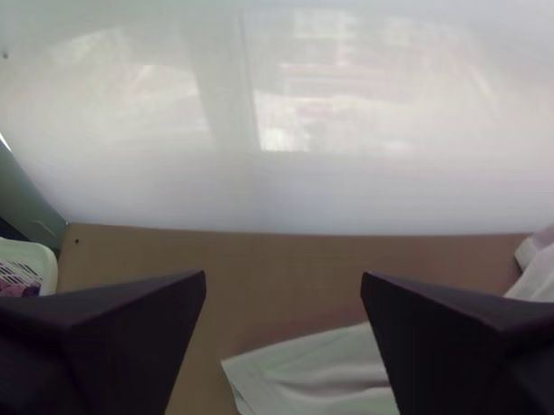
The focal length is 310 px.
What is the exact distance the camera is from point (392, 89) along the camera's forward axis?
16.57 inches

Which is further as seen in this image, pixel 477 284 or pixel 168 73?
pixel 168 73

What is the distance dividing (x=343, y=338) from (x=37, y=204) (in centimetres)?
99.0

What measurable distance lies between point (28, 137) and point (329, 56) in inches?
25.85

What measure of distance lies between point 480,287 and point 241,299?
0.265 m

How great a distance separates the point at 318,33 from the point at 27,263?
1.697ft

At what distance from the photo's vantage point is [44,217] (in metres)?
0.860

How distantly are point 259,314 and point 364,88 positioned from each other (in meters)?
0.344

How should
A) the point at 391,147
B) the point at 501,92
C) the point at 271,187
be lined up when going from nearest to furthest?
the point at 501,92
the point at 391,147
the point at 271,187

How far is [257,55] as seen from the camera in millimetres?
395

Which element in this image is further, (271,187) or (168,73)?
(271,187)

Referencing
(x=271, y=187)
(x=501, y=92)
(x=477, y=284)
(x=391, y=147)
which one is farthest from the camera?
(x=271, y=187)

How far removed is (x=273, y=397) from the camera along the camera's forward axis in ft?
0.836

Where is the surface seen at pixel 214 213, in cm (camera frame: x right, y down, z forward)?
(-15.1, 1.5, 74.6)

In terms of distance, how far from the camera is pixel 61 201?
0.761 meters

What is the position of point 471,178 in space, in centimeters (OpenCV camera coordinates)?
(40.8, -5.8, 56.4)

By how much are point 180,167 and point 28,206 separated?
2.239 feet

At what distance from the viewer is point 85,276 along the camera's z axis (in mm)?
325

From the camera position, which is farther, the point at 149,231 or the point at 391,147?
the point at 391,147

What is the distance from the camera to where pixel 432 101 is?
1.392 ft

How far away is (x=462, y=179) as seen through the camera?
0.569m

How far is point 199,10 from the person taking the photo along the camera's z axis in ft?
1.094

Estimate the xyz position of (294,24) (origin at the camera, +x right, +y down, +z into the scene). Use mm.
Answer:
(21, -234, 350)
